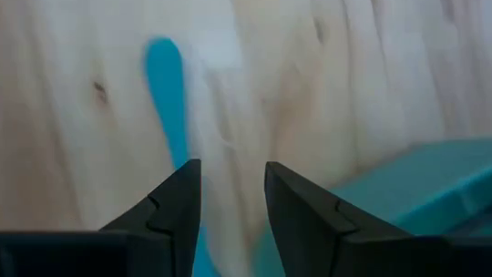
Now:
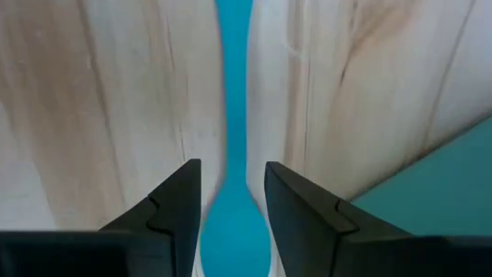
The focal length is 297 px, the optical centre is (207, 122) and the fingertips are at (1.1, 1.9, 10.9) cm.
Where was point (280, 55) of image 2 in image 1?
[216, 146]
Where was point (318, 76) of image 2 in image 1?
[252, 158]
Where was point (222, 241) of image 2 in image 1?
out of view
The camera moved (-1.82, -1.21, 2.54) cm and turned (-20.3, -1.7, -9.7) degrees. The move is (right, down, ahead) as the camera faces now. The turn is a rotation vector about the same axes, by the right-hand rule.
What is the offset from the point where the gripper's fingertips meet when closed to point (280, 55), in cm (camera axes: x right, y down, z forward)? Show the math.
Same point in image 1: (216, 146)
Lens distortion: small
Corrected for the turn = (216, 146) rotated by (20.3, 1.7, 9.7) degrees = (230, 41)
Shift in x = 230 - 280 = -50 px
Pixels from centre = 230 - 207 = 23 px
Depth = (focal length · move right - pixels from centre · move ahead) / shift = (297 · (-1.82) - 23 · 2.54) / (-50) = (-540.54 - 58.42) / (-50) = -598.96 / (-50) = 12.0 cm
Right of the camera = (x - centre x) · depth / focal length = (280 - 207) · 12.0 / 297 = 2.9 cm
Down from the camera = (y - centre y) · depth / focal length = (55 - 122) · 12.0 / 297 = -2.7 cm
Offset = (right, down, depth) - fingertips = (2.9, -2.7, 12.0) - (1.1, 1.9, 10.9) = (1.8, -4.6, 1.1) cm
Between the fingers? no
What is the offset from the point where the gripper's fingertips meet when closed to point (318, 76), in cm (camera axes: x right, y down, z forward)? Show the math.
Same point in image 1: (252, 158)
Lens distortion: small
Corrected for the turn = (252, 158) rotated by (20.3, 1.7, 9.7) degrees = (264, 60)
Shift in x = 264 - 318 = -54 px
Pixels from centre = 264 - 207 = 57 px
Depth = (focal length · move right - pixels from centre · move ahead) / shift = (297 · (-1.82) - 57 · 2.54) / (-54) = (-540.54 - 144.78) / (-54) = -685.32 / (-54) = 12.7 cm
Right of the camera = (x - centre x) · depth / focal length = (318 - 207) · 12.7 / 297 = 4.7 cm
Down from the camera = (y - centre y) · depth / focal length = (76 - 122) · 12.7 / 297 = -2.0 cm
Offset = (right, down, depth) - fingertips = (4.7, -2.0, 12.7) - (1.1, 1.9, 10.9) = (3.6, -3.9, 1.8) cm
Between the fingers? no
